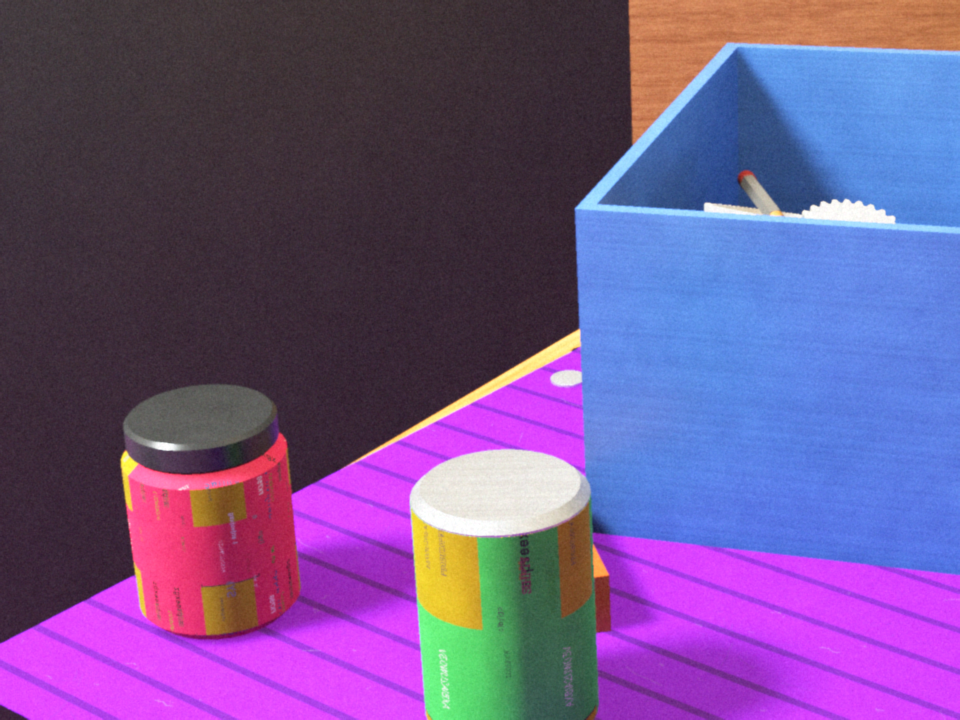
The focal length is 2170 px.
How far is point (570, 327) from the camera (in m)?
1.79
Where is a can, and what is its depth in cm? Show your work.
Pixel: (506, 588)
Edge pixels: (416, 589), (593, 583)
Apparent span = sqrt((593 - 416)^2 + (589 - 583)^2) = 177 px
Actual span ≈ 7.2 cm
Depth = focal length * actual span / apparent span = 2170 * 7.2 / 177 = 88.3 cm
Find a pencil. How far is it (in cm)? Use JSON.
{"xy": [758, 194], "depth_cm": 115.7}
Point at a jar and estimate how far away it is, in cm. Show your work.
Pixel: (210, 511)
Edge pixels: (195, 386), (226, 637)
Apparent span = sqrt((226 - 195)^2 + (637 - 386)^2) = 253 px
Actual span ≈ 11.8 cm
Depth = focal length * actual span / apparent span = 2170 * 11.8 / 253 = 101.2 cm
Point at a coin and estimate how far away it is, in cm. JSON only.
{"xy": [567, 378], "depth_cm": 125.3}
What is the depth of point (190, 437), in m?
0.97
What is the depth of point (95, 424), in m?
1.37
